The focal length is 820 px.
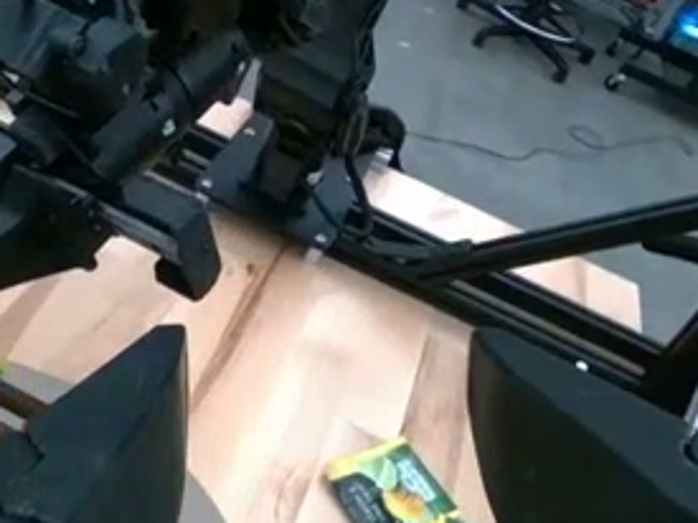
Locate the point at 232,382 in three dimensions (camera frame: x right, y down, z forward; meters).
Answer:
(-0.082, 0.083, 0.569)

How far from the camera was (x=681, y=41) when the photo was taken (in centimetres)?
404.0

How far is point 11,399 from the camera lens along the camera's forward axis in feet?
1.361

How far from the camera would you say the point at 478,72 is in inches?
138.99

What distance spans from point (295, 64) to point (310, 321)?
19.8 cm

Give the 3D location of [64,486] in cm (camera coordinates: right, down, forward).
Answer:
(-2.3, 1.8, 6.4)

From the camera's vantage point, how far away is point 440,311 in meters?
0.719

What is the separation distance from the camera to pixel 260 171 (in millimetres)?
700

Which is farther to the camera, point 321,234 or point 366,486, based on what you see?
point 321,234

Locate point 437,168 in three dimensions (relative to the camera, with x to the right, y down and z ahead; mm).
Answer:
(285, -310, 2767)

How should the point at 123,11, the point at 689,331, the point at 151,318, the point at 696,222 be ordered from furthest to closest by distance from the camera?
the point at 689,331 → the point at 696,222 → the point at 151,318 → the point at 123,11

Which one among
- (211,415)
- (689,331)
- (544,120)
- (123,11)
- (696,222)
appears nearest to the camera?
(123,11)

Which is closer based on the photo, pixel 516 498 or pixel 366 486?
pixel 516 498

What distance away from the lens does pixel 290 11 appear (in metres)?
0.421

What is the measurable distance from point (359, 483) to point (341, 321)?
15.3 centimetres

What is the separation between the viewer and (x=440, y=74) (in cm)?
336.4

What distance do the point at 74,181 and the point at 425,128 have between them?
2.670 m

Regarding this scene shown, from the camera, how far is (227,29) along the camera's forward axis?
0.387 metres

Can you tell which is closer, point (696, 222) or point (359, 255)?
point (696, 222)

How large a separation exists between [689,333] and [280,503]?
1.206 ft

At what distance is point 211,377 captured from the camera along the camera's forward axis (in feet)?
1.848

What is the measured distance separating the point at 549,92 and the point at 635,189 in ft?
2.203

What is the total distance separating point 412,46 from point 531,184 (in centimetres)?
91.1
